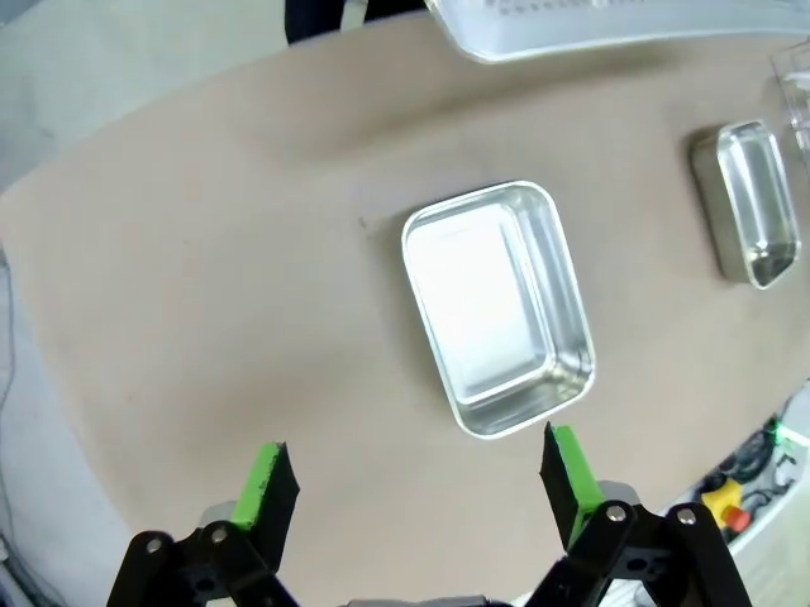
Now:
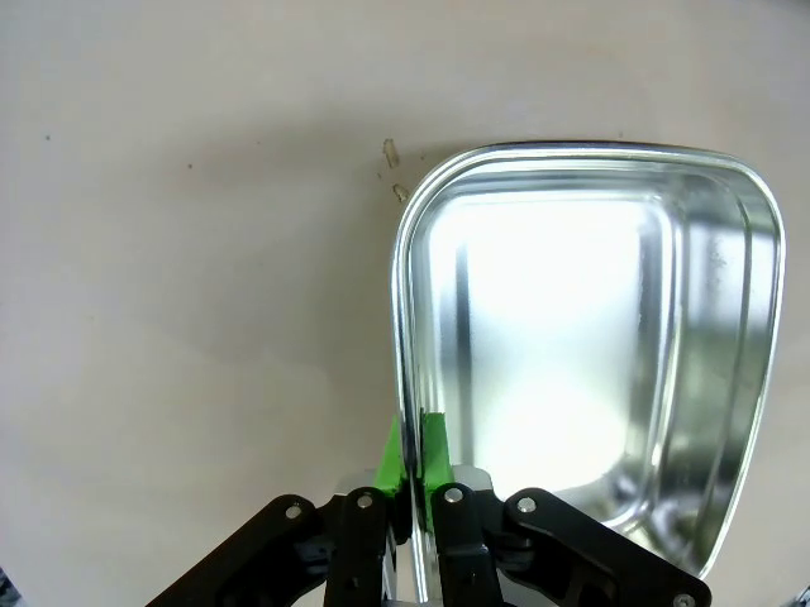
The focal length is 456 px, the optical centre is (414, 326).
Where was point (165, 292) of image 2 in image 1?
[275, 308]
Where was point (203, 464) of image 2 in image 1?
[303, 394]
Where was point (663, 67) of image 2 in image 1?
[471, 152]
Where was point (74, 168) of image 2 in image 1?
[214, 259]
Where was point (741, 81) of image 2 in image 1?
[517, 140]
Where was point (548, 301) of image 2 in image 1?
[444, 272]
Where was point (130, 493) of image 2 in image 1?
[261, 428]
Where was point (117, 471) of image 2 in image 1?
[253, 416]
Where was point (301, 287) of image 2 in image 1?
[338, 291]
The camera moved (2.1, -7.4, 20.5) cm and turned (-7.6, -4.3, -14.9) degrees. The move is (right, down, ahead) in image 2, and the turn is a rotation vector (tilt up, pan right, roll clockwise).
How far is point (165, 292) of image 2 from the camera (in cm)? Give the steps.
In image 1: (275, 308)
Lens distortion: too large to triangulate
Depth ~ 15.3 cm
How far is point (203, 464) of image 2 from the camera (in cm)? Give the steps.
In image 1: (303, 394)
Lens distortion: too large to triangulate
Depth ~ 17.6 cm
